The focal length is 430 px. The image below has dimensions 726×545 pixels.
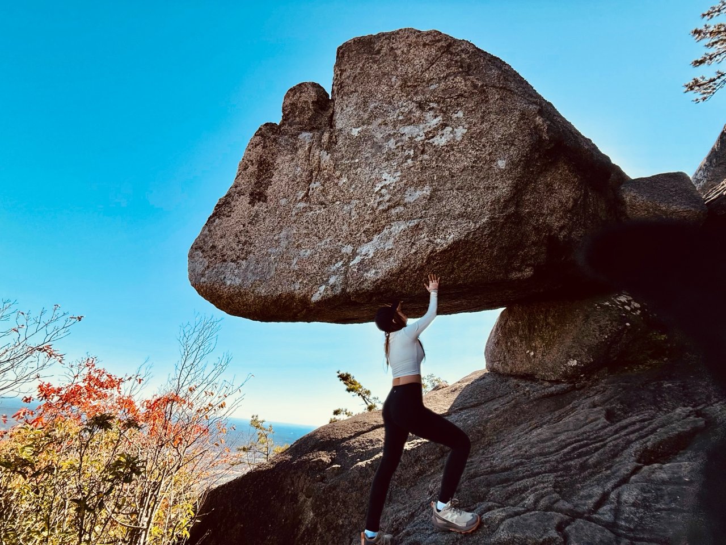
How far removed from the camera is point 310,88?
7.20 meters

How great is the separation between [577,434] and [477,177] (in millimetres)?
3315

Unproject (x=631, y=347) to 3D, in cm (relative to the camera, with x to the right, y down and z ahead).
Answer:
(385, 108, 614)

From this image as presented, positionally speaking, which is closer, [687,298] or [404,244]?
[404,244]

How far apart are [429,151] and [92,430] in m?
5.26

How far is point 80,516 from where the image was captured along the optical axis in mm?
4898

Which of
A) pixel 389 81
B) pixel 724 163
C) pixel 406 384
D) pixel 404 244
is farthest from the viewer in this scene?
pixel 724 163

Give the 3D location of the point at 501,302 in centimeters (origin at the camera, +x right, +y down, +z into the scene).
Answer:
(214, 46, 665)

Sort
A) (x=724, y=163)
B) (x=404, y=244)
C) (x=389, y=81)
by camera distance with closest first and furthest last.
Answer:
(x=404, y=244), (x=389, y=81), (x=724, y=163)

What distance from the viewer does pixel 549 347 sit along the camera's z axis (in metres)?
6.45

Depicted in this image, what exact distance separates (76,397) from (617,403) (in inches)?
377

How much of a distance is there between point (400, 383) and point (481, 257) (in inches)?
80.8

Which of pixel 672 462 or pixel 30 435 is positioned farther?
pixel 30 435

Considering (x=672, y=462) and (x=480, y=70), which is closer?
(x=672, y=462)

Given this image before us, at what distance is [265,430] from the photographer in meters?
15.2

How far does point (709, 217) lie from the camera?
21.2 feet

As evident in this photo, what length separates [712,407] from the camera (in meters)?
5.11

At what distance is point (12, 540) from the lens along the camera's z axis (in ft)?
16.2

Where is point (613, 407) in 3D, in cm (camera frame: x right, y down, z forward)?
(318, 172, 544)

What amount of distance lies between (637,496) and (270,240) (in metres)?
5.22

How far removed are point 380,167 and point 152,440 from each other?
5.41 meters

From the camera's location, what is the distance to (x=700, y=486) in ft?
12.9

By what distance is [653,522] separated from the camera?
364 cm
